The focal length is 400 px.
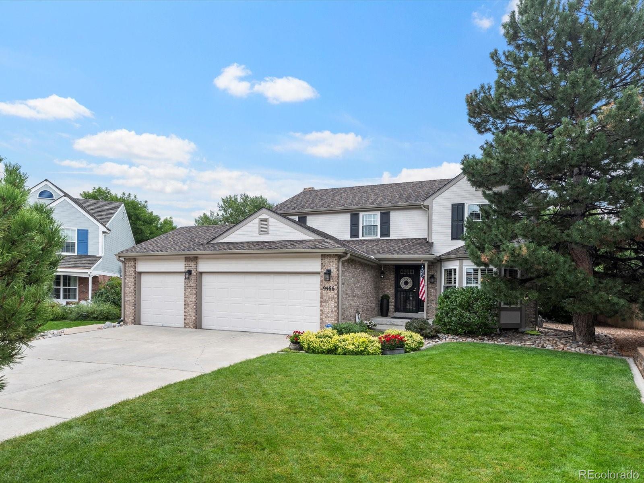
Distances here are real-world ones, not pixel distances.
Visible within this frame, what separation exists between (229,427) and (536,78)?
1166 cm

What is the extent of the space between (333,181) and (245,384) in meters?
28.0

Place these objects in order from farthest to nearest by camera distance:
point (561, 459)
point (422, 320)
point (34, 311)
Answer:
point (422, 320) > point (561, 459) > point (34, 311)

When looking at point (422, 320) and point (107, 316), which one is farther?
point (107, 316)

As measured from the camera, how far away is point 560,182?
1231 cm

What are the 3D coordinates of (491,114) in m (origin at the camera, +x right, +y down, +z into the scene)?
(5.47, -4.11, 12.85)

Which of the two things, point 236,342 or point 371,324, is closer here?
point 236,342

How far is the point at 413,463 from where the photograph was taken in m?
4.21

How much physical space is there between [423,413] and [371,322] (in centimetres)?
910

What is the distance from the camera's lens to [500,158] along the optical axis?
11.1 meters

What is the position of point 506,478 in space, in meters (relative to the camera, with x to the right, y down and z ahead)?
(1.82, 2.33, 3.93)

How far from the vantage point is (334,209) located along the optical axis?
19.3m

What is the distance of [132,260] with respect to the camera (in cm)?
1638

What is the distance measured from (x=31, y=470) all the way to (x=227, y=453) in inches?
76.5

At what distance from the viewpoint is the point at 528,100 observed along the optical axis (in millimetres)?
11836

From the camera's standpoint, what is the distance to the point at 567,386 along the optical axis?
709 centimetres

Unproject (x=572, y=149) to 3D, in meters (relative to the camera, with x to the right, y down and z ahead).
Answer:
(6.54, -2.41, 10.38)

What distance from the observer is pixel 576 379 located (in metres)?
7.61

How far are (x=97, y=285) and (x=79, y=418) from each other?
788 inches

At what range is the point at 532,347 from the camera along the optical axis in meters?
11.4

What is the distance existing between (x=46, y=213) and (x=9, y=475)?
275 cm

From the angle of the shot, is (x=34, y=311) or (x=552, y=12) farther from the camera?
(x=552, y=12)

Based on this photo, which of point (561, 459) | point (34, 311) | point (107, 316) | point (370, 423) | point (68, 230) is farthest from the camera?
point (68, 230)
